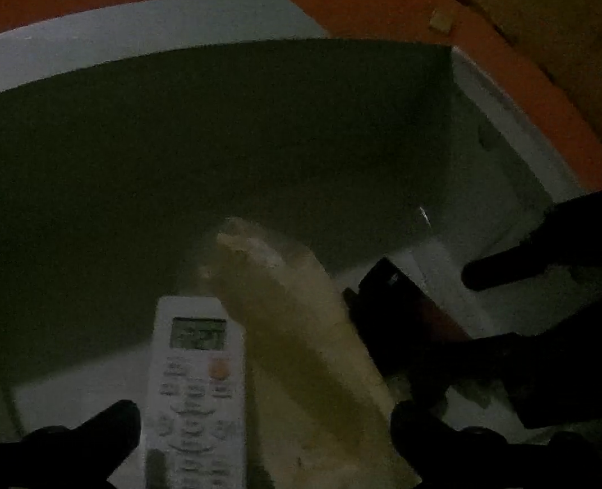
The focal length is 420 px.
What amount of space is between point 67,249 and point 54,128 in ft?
0.308

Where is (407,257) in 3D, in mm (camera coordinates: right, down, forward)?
(80, 9, 309)

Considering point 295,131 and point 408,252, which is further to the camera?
point 408,252

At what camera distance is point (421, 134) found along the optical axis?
0.312 m

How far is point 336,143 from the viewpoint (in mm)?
295

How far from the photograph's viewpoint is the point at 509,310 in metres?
0.278

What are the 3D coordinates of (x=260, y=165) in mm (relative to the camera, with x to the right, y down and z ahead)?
(-26, -53, 275)

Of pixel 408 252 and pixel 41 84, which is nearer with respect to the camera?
pixel 41 84

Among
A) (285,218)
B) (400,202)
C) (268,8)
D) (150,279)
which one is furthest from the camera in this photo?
(268,8)

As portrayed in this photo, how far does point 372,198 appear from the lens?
0.330 metres

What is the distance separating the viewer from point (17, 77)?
0.268m

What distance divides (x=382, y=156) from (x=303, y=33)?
166 millimetres

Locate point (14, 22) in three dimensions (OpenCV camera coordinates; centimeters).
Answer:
(-32.8, -28.2, 36.0)

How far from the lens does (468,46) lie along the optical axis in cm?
59.9

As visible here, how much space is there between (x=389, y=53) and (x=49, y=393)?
0.927 feet

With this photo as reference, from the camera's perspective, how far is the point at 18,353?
0.630ft

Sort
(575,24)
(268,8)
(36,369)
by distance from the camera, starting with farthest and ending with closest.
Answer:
1. (575,24)
2. (268,8)
3. (36,369)

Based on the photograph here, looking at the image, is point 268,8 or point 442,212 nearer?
point 442,212

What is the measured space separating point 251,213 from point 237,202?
0.51 inches

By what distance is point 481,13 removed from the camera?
0.801 metres

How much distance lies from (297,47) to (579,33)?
0.819 m

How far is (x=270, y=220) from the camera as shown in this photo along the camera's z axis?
0.290m

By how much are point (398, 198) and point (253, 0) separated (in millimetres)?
275
